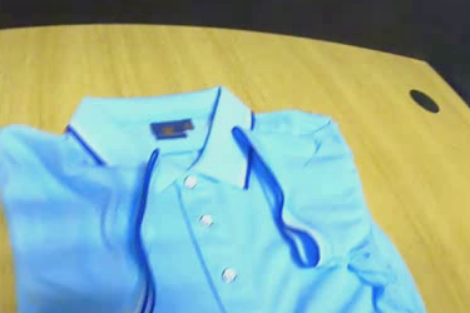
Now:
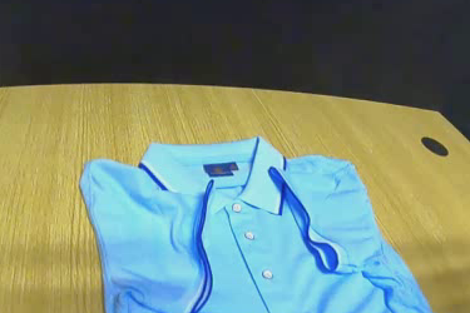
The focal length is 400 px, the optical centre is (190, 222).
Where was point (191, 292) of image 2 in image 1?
[128, 307]
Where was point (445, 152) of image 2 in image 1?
[436, 107]
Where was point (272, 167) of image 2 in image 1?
[236, 125]
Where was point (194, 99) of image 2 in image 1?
[142, 41]
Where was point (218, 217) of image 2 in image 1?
[166, 196]
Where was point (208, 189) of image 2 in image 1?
[153, 159]
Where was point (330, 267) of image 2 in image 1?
[308, 261]
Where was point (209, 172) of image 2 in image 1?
[157, 133]
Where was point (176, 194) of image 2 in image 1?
[110, 169]
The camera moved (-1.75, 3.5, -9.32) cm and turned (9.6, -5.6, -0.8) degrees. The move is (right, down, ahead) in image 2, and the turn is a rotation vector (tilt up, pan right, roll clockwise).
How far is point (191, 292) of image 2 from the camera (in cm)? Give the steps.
In image 1: (128, 307)
Lens distortion: too large to triangulate
Depth by eye ≈ 33.1 cm
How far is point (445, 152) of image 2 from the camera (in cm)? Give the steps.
In image 1: (436, 107)
Lens distortion: too large to triangulate
Depth by eye ≈ 60.3 cm
